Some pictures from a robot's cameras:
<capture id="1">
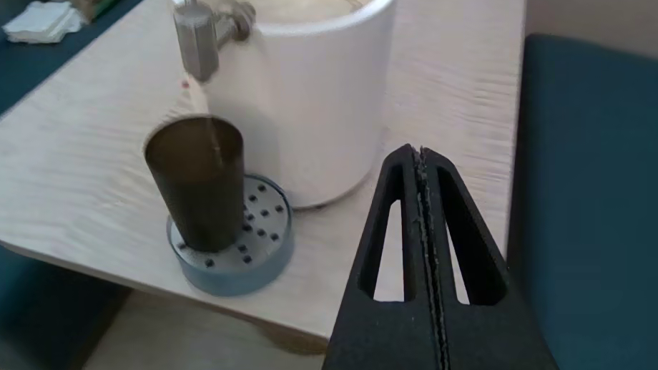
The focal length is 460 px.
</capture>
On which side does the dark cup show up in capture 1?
left
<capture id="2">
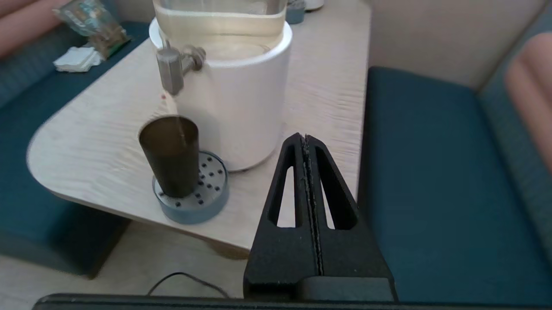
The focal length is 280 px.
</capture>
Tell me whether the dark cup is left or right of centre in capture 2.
left
